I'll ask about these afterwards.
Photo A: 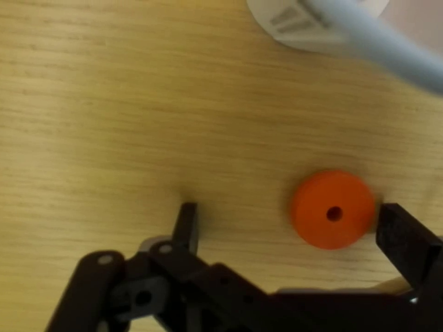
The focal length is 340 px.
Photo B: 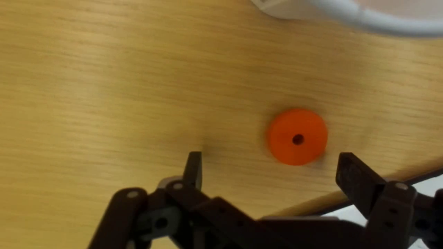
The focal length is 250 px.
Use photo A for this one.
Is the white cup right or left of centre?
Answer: right
